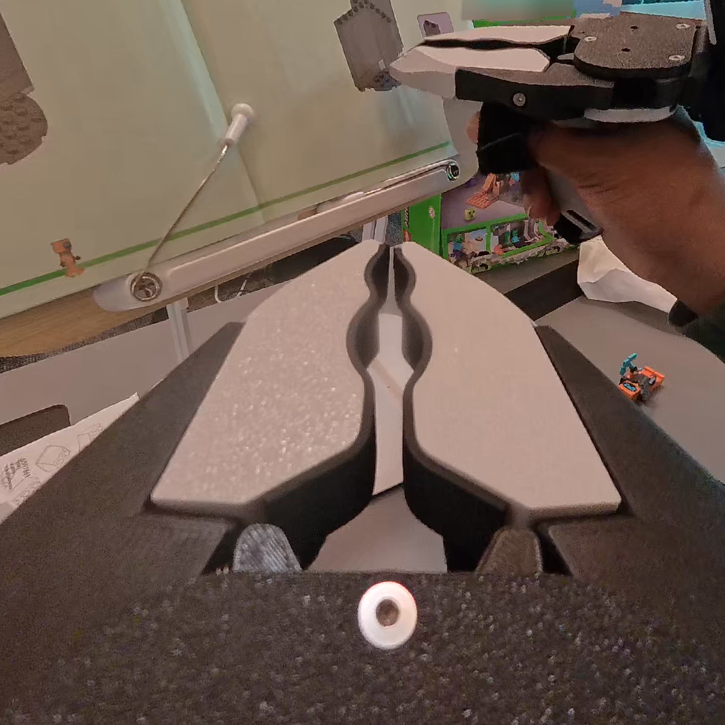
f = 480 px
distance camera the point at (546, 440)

7.4 centimetres.

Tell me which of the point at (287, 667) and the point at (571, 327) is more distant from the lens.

The point at (571, 327).

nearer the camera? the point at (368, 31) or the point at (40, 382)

The point at (368, 31).

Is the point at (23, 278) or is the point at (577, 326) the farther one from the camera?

The point at (577, 326).

